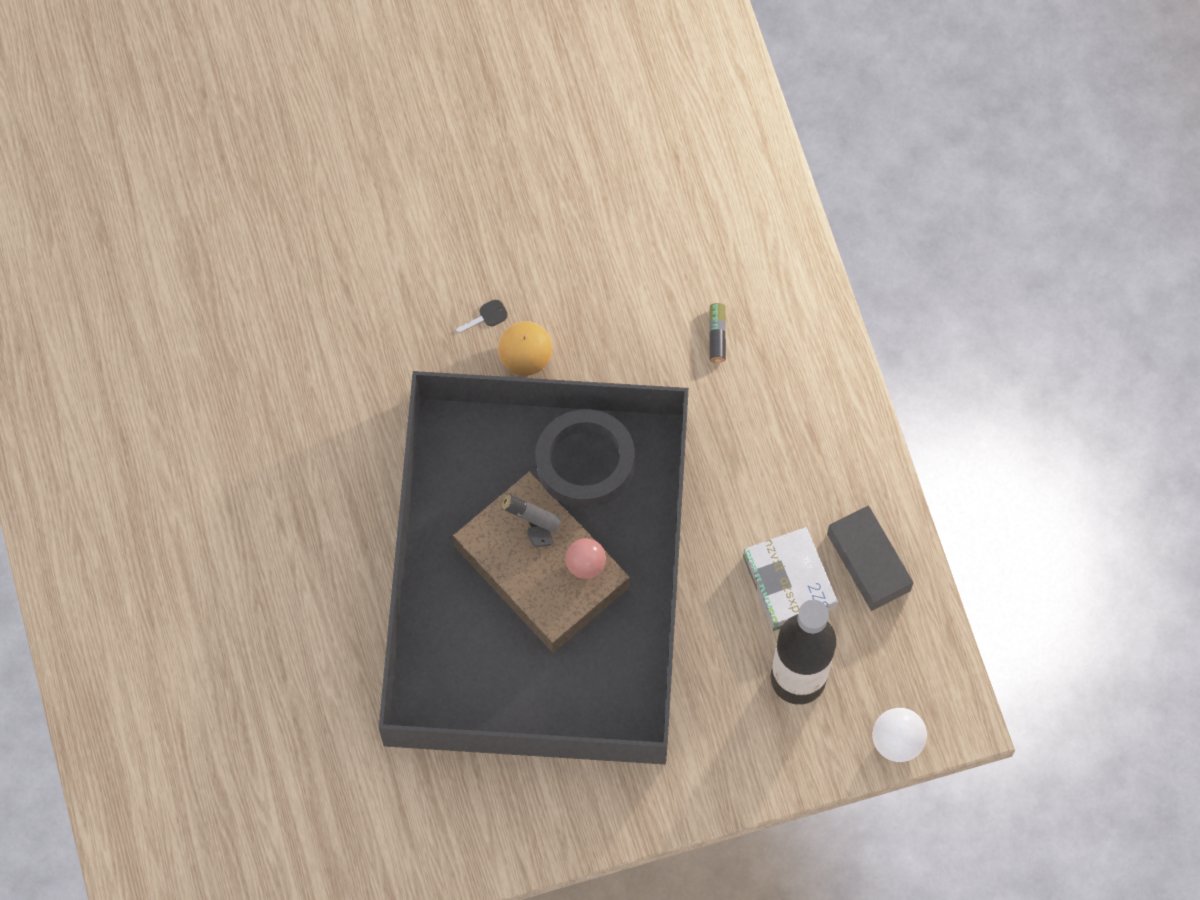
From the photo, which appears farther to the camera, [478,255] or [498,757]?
[478,255]

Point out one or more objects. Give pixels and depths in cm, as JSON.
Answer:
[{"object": "ball", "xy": [899, 734], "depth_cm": 297.9}, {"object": "battery", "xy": [717, 332], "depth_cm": 317.8}]

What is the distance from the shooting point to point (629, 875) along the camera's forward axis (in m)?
3.823

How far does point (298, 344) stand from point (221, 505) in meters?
0.206

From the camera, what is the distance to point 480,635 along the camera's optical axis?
307.2 cm

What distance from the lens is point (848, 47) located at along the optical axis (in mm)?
4257

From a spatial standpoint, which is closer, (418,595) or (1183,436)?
(418,595)

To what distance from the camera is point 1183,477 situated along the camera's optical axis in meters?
4.020

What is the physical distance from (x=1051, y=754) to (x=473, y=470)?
3.697 feet

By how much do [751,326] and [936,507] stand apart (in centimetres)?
88.6

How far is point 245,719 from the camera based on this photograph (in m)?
3.043

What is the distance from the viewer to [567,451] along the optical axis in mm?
3146

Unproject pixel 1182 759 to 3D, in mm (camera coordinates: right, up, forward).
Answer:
(790, -420, 3879)

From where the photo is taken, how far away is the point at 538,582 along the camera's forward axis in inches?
120.13

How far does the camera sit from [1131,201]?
4169 mm

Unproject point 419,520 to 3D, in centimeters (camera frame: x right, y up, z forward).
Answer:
(-19.7, -7.7, 311.8)

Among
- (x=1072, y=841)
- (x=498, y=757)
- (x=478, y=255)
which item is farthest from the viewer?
(x=1072, y=841)

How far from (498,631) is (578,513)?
159 mm
